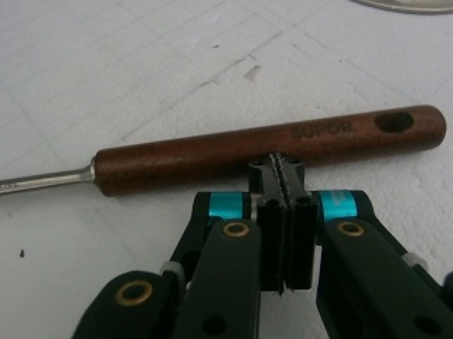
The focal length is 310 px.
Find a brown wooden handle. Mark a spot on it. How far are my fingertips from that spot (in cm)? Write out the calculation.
Where the fingertips would meet: at (266, 187), depth ≈ 11.2 cm
Brown wooden handle: at (347, 137), depth ≈ 11.1 cm
Forward = object depth − fingertip depth = 11.1 − 11.2 = -0.1 cm
Right of the fingertips ≈ 2.9 cm
Down from the fingertips ≈ -1.8 cm
Distance = √(forward² + right² + down²) = √((-0.1)² + 2.9² + (-1.8)²) = 3.4 cm
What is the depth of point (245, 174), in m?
0.101
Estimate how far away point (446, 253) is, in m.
0.103
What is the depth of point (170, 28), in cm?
15.7
